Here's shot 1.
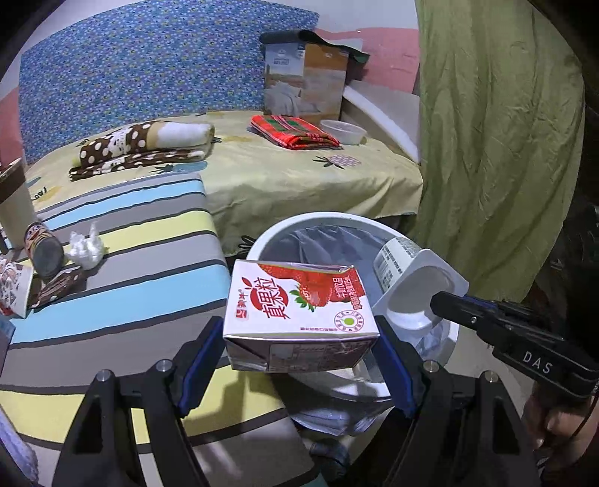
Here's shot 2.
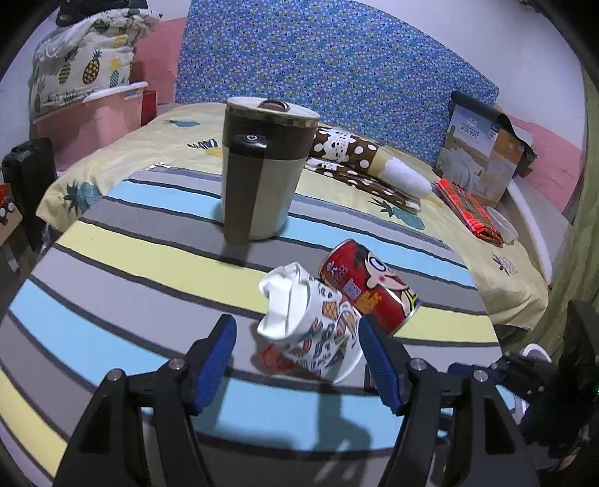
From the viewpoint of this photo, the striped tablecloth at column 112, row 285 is 15.3 cm away.
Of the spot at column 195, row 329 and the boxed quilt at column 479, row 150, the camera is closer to the spot at column 195, row 329.
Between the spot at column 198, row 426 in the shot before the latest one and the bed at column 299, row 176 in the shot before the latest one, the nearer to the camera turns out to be the spot at column 198, row 426 in the shot before the latest one.
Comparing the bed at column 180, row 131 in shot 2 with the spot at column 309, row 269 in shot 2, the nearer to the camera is the spot at column 309, row 269 in shot 2.
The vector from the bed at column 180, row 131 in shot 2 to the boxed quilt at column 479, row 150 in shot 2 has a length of 133.5 cm.
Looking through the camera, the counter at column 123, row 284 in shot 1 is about 17.9 cm away.
